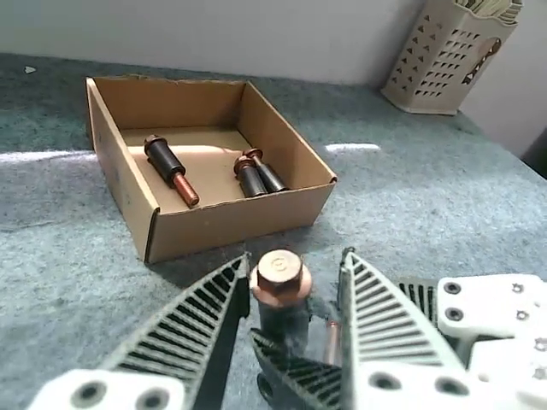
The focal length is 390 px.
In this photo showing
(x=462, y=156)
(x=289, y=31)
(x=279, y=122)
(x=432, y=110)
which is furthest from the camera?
(x=432, y=110)

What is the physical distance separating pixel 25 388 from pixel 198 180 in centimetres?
18.9

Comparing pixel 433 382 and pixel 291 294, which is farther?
pixel 291 294

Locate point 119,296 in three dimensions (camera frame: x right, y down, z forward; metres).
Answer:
(-0.092, 0.055, 0.231)

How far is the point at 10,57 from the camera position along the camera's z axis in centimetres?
37.6

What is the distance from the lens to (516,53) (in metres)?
0.735

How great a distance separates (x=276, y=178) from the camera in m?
0.340

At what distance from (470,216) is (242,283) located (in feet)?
1.273

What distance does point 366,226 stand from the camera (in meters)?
0.359

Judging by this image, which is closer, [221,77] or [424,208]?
[424,208]

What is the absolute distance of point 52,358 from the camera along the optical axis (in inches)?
7.70

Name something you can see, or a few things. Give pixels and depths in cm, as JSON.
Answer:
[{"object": "box", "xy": [231, 226], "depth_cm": 27.1}, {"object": "beige perforated holder", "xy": [449, 52], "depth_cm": 56.5}, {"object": "copper bolt", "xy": [280, 278], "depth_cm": 12.0}]

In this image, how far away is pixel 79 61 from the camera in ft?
1.355

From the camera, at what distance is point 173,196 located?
30.5cm

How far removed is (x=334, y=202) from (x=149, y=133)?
18.5cm

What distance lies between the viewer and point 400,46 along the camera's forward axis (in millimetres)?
613

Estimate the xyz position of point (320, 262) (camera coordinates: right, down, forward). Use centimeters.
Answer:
(3.7, 4.6, 30.6)

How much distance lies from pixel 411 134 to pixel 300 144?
0.934 feet
